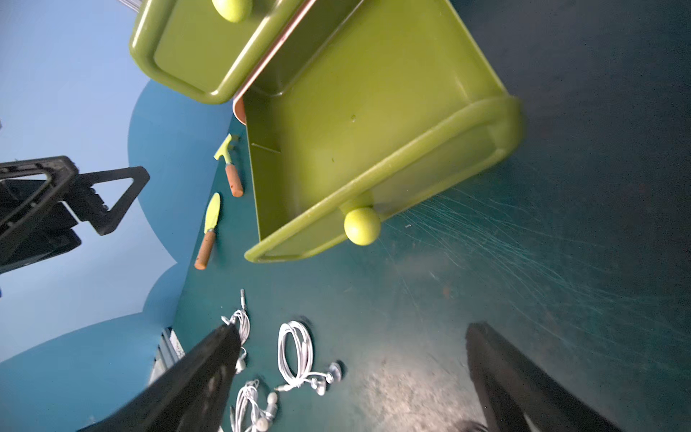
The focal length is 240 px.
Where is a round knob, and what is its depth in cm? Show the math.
Position in the image: (363, 224)
Edge pixels: (344, 230), (380, 223)
Span in pixels = √((380 − 344)² + (230 − 223)²) = 37 px
Actual span ≈ 2.3 cm
Distance from the camera = focal length × actual span / span in pixels = 240 × 2.3 / 37 = 14.9 cm
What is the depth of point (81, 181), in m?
0.257
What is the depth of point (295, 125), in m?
0.258
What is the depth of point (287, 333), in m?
0.326
